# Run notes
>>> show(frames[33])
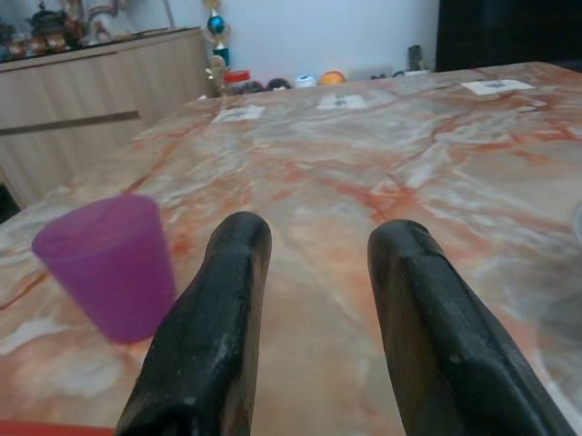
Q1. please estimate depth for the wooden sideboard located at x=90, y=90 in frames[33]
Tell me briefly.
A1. Around 98.6 centimetres.

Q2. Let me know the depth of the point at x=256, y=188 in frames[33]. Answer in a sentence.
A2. The depth is 43.4 centimetres.

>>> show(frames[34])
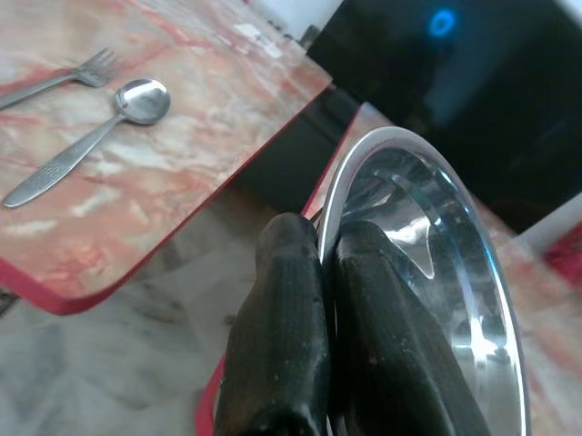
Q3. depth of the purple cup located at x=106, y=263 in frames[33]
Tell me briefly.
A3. Roughly 20.6 centimetres.

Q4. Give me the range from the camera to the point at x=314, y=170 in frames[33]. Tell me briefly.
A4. 45.6 centimetres.

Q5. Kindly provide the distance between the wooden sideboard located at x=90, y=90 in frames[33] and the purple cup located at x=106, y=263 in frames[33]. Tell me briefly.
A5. ~96.9 centimetres

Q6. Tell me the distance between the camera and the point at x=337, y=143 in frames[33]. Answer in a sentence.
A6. The camera is 53.1 centimetres from the point at x=337, y=143 in frames[33].

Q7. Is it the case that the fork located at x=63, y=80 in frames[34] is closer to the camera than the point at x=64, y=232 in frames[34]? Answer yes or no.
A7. no

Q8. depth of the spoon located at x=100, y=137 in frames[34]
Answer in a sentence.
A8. It's about 24.8 centimetres away.

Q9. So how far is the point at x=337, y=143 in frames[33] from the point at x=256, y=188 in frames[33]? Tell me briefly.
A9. ~16.3 centimetres

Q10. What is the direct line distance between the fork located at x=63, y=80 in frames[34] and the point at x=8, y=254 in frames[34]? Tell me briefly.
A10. Around 15.1 centimetres.

